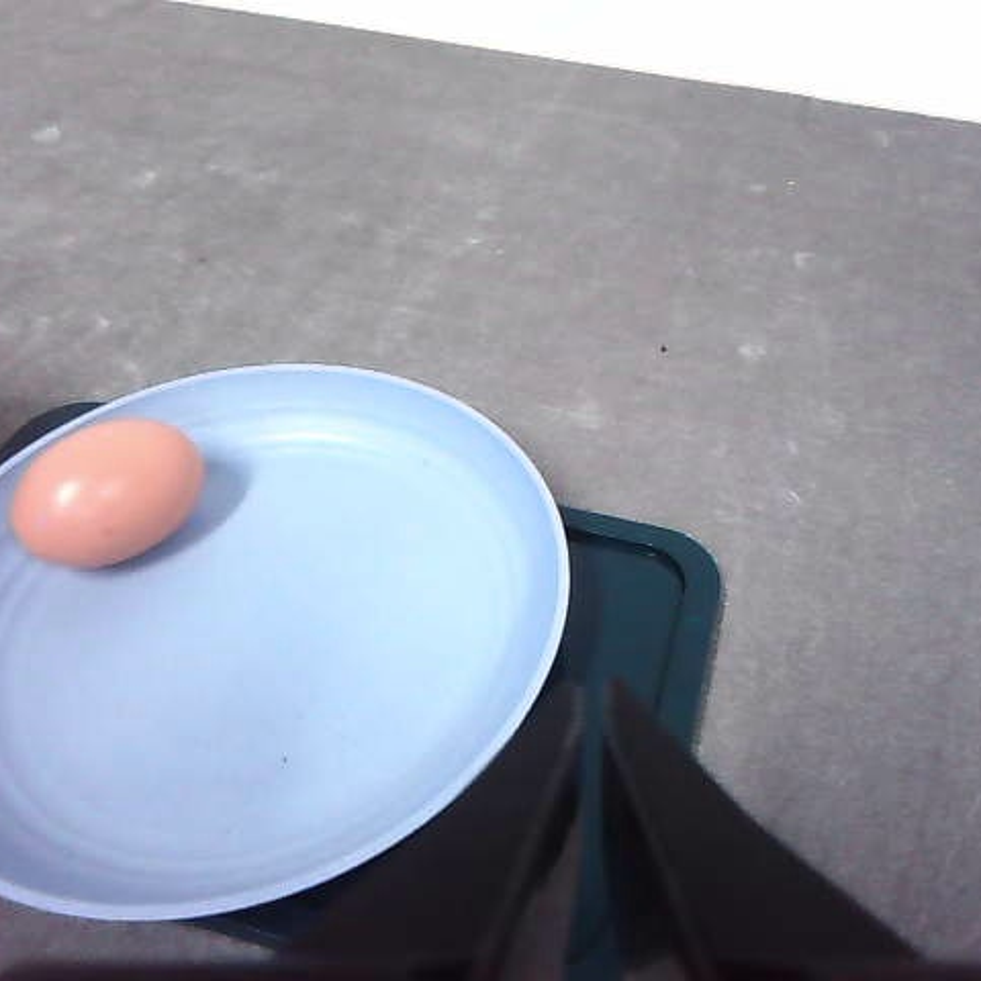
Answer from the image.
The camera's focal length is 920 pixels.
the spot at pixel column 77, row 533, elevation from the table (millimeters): 35
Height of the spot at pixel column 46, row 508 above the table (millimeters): 41
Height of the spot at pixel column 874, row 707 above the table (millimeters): 0
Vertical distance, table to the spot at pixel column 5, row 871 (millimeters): 28
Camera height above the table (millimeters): 261
